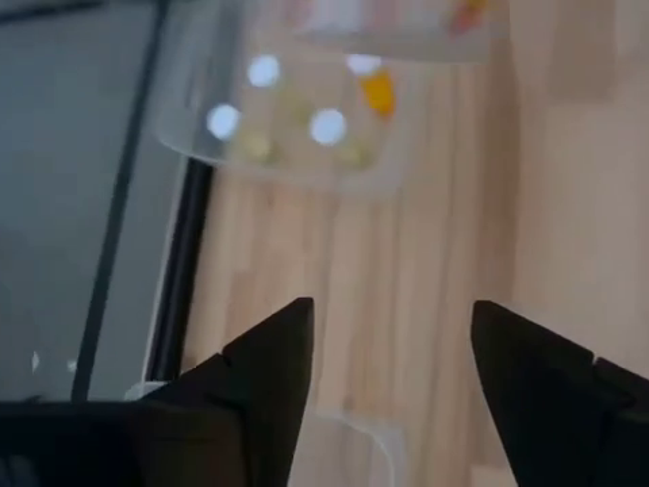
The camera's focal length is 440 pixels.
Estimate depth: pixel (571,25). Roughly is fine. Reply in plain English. It's 333 millimeters away.
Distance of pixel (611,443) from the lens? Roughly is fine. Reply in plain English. Depth: 54 millimeters.
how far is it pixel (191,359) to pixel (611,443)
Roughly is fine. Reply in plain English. Estimated: 381 millimeters.
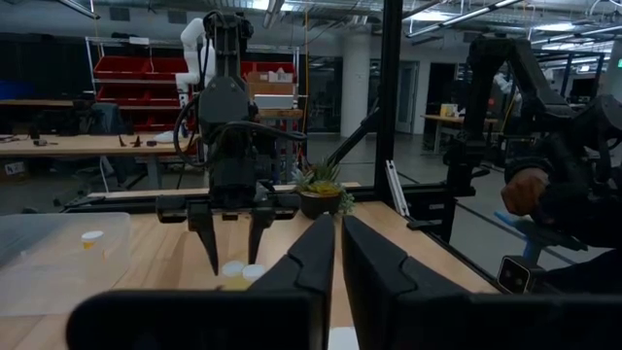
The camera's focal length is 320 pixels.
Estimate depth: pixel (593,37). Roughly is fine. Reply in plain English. It's 4747 millimeters away.
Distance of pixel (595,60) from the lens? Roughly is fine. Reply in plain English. Depth: 4516 millimeters.
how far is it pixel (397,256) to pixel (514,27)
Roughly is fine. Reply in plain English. Estimated: 6272 millimeters.
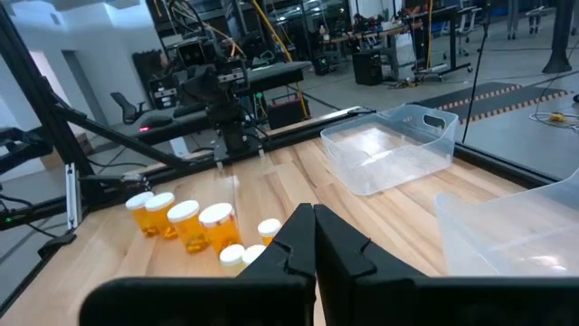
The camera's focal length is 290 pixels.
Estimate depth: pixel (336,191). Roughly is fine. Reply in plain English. It's 495 millimeters away.
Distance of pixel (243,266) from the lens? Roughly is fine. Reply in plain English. Depth: 297 millimeters.
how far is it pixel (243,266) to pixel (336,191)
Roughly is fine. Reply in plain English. Estimated: 242 millimeters.
